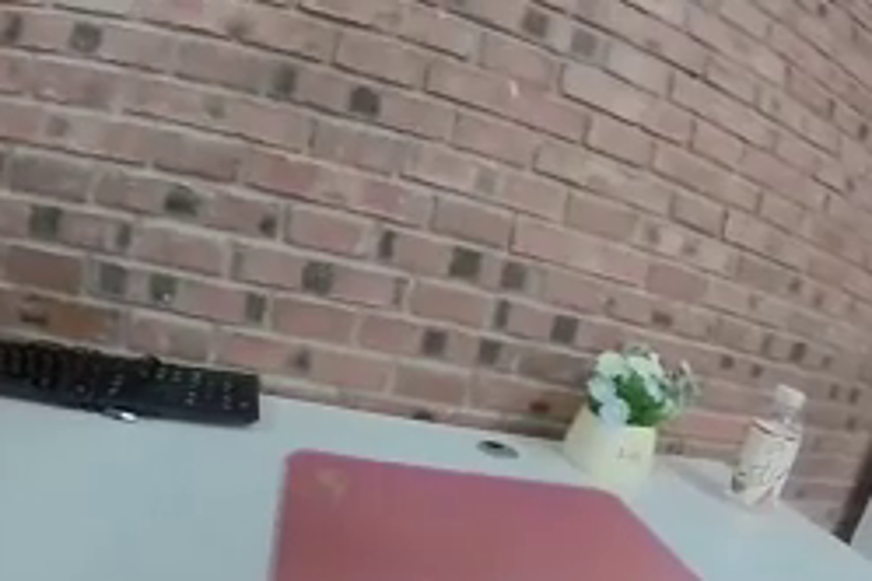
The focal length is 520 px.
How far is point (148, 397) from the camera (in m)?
0.514
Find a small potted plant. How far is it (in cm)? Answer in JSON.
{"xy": [635, 390], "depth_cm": 66.1}
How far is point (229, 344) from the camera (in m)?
0.665
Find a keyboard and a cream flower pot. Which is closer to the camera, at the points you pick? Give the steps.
Keyboard: pixel (75, 379), depth ≈ 49.7 cm
Cream flower pot: pixel (611, 453), depth ≈ 69.1 cm
Depths: 49.7 < 69.1
Closer: keyboard
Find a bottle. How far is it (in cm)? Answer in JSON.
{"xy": [775, 439], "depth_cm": 65.7}
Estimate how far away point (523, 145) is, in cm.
70.6
